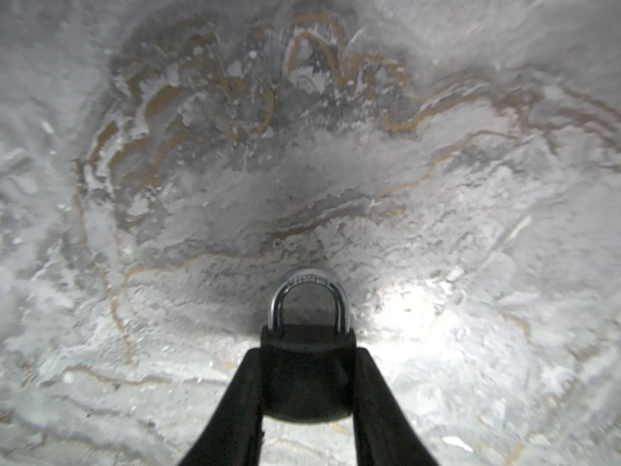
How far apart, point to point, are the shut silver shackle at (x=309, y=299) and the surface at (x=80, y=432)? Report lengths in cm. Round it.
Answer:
It comes to 13 cm.
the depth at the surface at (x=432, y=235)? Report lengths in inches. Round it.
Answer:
4 in or so.
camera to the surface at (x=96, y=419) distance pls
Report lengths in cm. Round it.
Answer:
Roughly 12 cm from the viewpoint.
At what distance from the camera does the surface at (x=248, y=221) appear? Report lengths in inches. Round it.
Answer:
Maybe 4 in.
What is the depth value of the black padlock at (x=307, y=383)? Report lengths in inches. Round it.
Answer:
It's about 3 in away.
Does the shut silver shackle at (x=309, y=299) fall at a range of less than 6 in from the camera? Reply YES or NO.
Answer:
YES
